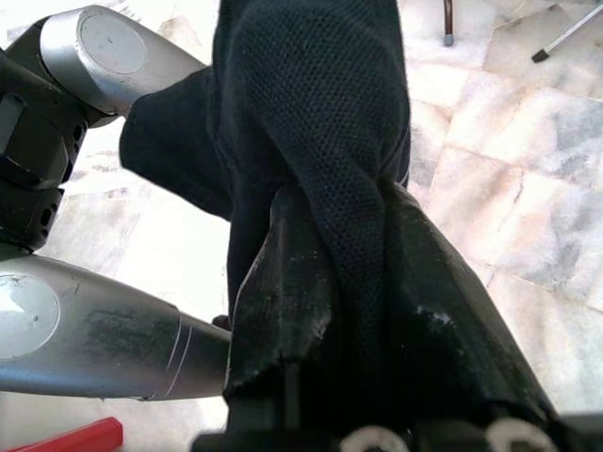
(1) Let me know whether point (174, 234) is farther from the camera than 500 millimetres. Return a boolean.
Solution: True
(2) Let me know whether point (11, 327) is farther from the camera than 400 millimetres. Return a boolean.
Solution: False
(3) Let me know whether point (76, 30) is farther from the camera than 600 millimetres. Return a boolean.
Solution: False
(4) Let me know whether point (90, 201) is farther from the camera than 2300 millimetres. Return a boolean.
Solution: False
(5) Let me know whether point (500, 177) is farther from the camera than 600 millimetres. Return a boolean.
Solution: True
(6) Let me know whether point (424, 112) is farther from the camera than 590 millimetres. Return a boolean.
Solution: True
